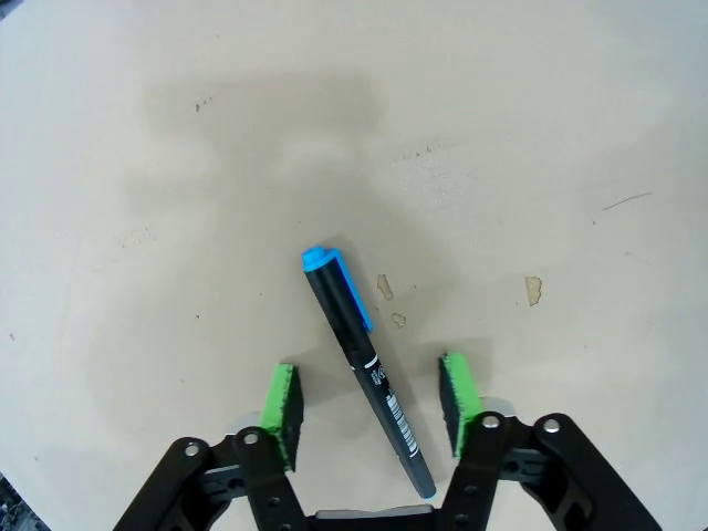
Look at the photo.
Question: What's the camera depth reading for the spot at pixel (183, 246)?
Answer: Roughly 13.5 cm.

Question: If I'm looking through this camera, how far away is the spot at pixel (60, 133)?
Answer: Roughly 11.9 cm.

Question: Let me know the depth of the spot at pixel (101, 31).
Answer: Roughly 10.8 cm.

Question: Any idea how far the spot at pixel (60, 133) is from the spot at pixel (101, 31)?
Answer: Roughly 4.2 cm.

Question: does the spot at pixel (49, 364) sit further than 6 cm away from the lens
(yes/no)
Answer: Yes.

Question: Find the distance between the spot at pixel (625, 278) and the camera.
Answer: Roughly 14.2 cm.

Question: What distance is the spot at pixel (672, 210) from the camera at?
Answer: Roughly 13.3 cm.

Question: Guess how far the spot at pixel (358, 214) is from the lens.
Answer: Roughly 13.3 cm.

